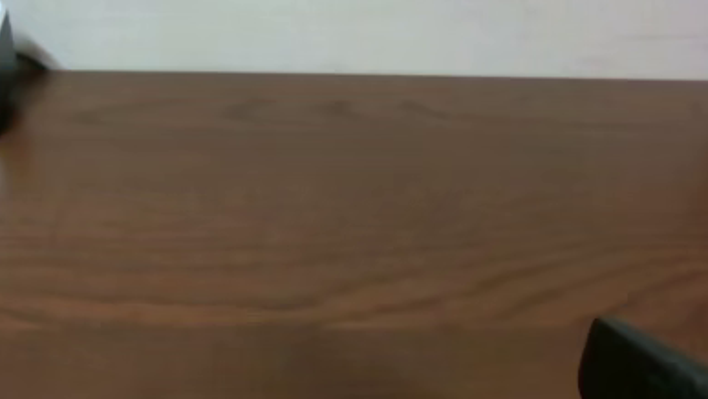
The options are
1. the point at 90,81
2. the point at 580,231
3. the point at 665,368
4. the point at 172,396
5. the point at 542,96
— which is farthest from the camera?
the point at 542,96

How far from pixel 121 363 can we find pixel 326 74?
0.383 meters

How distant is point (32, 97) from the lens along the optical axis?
0.492 meters

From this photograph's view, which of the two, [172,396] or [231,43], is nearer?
[172,396]

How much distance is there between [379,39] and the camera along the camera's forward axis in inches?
22.97

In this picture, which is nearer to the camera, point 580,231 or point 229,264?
point 229,264

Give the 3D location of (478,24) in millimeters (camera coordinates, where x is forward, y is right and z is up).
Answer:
(594, 120, 172)

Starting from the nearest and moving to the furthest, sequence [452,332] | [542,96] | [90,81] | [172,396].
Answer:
1. [172,396]
2. [452,332]
3. [90,81]
4. [542,96]

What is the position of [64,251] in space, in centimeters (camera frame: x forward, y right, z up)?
(33.7, -17.3, -3.2)

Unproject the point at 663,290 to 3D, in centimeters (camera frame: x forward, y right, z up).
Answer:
(36.9, 17.4, -5.1)

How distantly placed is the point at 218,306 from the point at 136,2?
13.36 inches

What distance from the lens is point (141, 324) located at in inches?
11.82

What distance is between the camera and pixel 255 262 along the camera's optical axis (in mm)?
348

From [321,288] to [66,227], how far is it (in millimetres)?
166

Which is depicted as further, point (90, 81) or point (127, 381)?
point (90, 81)

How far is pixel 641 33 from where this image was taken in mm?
630

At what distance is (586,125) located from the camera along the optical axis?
21.55 inches

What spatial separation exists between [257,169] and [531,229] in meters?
0.191

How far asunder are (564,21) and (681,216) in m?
0.254

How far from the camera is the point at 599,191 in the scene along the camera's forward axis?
0.455m

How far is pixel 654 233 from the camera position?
1.367 ft

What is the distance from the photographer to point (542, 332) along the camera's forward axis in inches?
12.92

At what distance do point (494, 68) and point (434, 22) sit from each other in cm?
8.4
